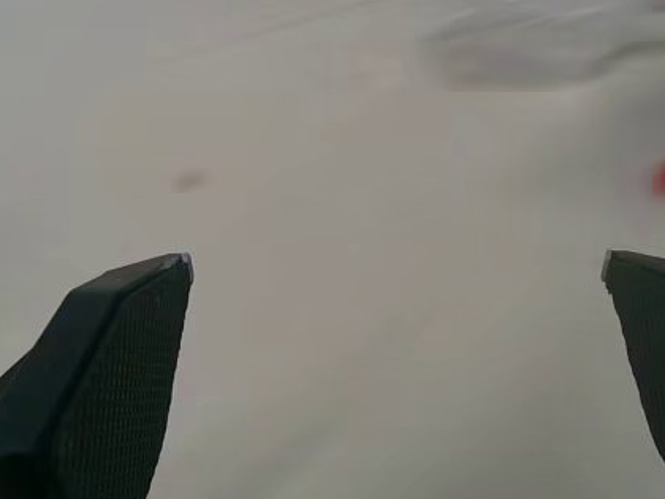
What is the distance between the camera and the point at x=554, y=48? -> 0.310m
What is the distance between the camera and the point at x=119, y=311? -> 0.074m
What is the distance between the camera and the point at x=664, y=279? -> 0.085m
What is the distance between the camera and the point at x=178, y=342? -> 0.095m
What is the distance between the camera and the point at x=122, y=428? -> 0.073m
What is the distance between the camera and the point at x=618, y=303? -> 0.099m
